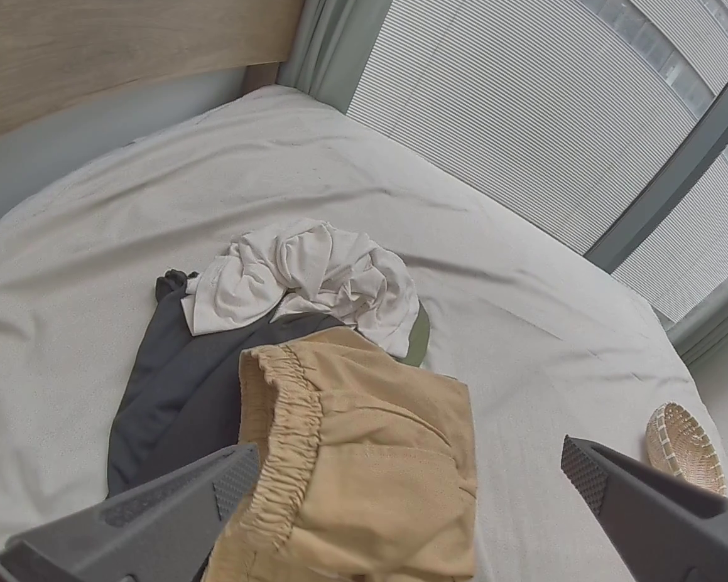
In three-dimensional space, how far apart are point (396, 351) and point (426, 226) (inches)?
15.7

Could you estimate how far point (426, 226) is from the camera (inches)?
28.8

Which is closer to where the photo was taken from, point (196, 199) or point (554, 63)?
point (196, 199)

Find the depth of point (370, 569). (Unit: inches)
6.3

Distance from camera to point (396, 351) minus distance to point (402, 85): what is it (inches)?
-25.4

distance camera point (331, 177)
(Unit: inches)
27.4

